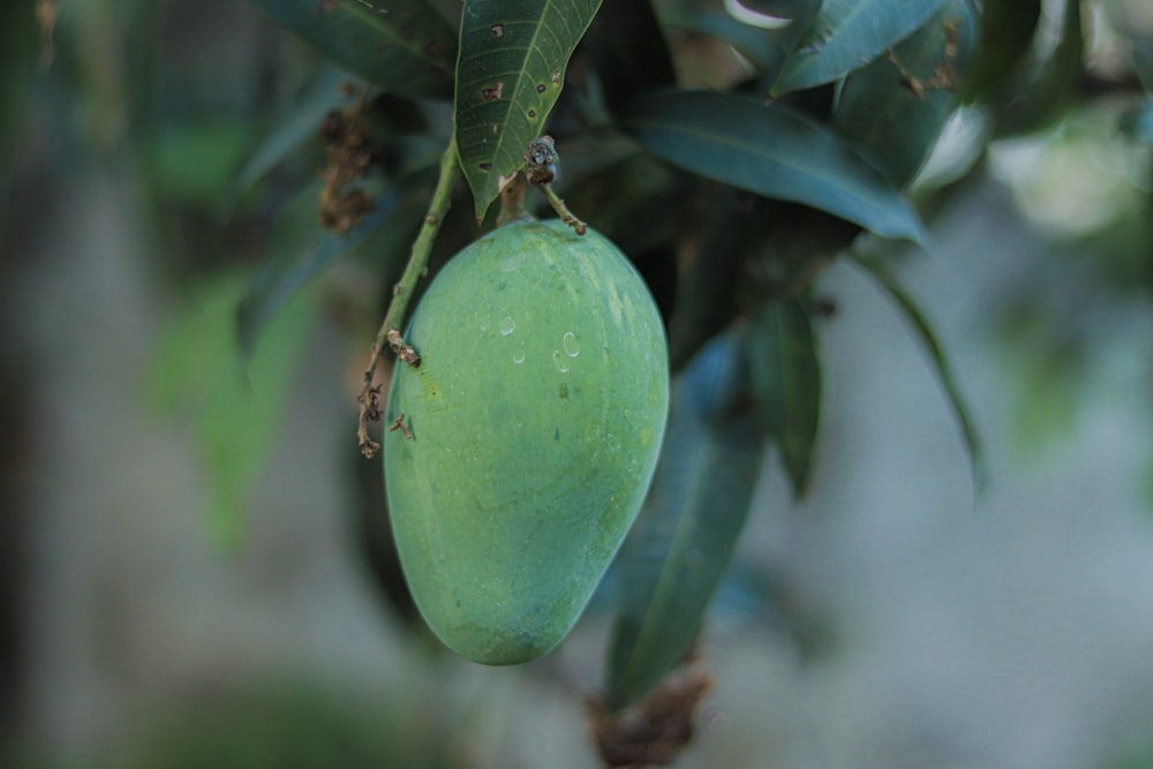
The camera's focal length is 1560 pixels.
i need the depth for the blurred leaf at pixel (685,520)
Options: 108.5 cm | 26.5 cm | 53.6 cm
53.6 cm
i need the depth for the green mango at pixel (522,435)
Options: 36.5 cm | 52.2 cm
36.5 cm
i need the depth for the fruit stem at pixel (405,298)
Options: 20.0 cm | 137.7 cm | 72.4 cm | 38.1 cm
38.1 cm
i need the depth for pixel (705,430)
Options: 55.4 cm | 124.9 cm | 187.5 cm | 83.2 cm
55.4 cm
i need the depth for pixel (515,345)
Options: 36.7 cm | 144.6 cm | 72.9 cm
36.7 cm
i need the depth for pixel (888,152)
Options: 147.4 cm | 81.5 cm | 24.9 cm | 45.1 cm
45.1 cm
